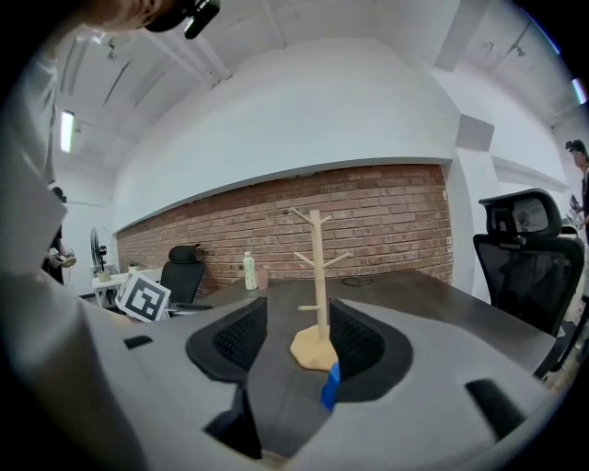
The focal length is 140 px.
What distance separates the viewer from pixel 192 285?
0.805m

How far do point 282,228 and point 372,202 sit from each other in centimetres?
59.9

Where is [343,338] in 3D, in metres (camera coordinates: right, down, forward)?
(0.035, 0.077, 0.081)

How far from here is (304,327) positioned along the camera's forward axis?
381 mm

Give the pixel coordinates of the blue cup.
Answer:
(330, 387)

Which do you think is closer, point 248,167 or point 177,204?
point 248,167

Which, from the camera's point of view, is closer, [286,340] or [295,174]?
[286,340]

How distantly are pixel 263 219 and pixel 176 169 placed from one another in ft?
3.541

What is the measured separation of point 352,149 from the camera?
0.681 meters

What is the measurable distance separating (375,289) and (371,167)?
72.2cm

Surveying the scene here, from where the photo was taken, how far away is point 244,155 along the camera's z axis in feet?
2.772

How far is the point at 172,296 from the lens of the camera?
78.4 cm

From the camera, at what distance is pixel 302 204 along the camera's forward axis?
88.6 cm

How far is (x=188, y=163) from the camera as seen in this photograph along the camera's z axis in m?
0.997

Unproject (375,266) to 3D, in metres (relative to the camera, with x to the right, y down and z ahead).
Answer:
(0.501, 0.217, 0.765)

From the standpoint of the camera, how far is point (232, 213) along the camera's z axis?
1.017m

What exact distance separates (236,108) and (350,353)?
4.871 ft

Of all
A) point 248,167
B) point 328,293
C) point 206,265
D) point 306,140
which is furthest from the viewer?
point 206,265
